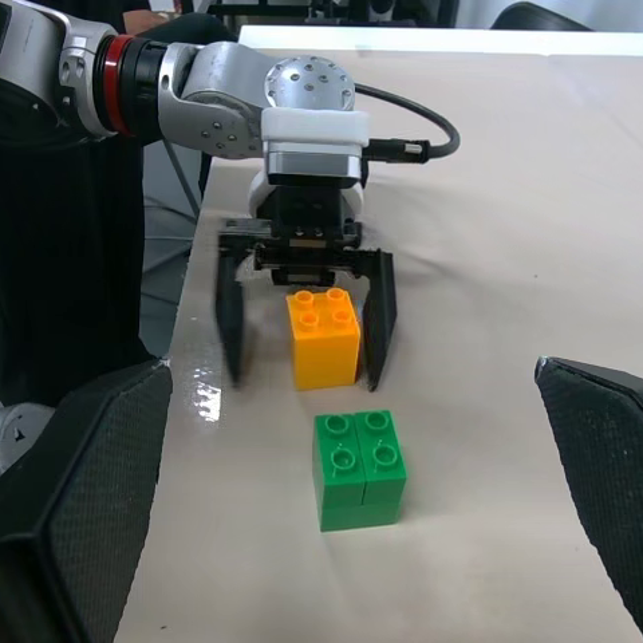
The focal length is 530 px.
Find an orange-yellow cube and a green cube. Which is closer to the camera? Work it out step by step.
Orange-yellow cube: at (323, 334), depth ≈ 24.1 cm
Green cube: at (355, 466), depth ≈ 19.2 cm
Comparison: 19.2 < 24.1
Answer: green cube
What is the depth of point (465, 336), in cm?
28.9
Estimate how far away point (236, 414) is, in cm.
25.2
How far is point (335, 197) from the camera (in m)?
0.27
